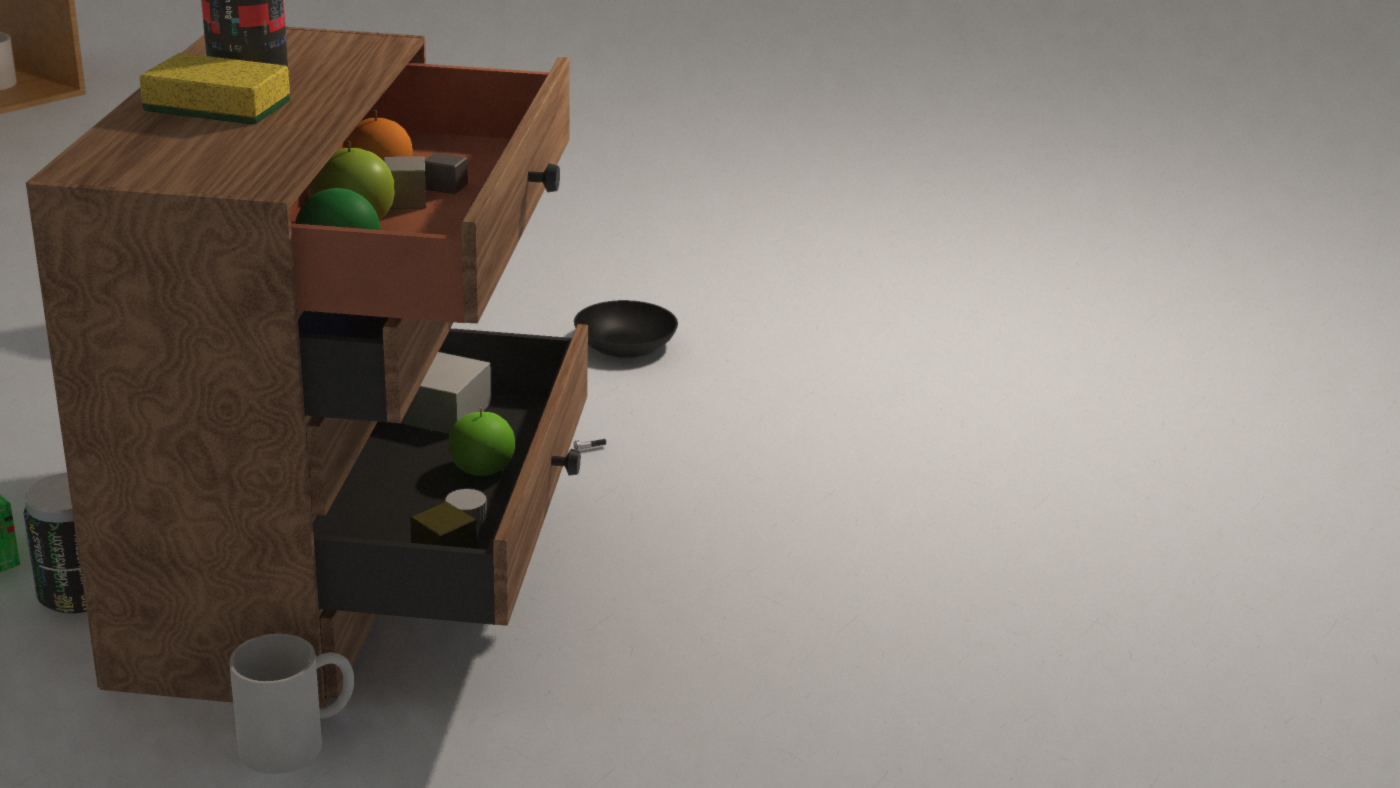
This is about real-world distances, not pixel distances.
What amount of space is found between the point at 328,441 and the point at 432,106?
458 millimetres

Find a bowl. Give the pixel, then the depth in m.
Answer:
[627, 327], 2.500 m

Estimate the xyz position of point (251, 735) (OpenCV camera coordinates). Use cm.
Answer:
(-40.2, 30.6, 165.2)

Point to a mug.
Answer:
(284, 705)

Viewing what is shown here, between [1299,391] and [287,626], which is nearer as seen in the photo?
[287,626]

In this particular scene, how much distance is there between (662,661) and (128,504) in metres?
0.537

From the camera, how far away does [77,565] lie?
1847mm

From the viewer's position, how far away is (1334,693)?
1834 millimetres

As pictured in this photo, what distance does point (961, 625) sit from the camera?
191.5cm

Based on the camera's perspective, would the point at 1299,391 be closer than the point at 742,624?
No

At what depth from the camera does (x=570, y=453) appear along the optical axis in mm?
1864

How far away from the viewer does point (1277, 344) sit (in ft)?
8.348

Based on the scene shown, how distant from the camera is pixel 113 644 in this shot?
1.741 meters

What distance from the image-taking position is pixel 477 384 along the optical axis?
6.649 ft

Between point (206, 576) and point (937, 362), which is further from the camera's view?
point (937, 362)

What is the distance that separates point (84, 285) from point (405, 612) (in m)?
0.410

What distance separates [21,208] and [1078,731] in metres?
1.849

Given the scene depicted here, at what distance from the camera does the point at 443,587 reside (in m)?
1.685

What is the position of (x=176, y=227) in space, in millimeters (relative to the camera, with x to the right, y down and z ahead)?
(-435, -138, 1532)
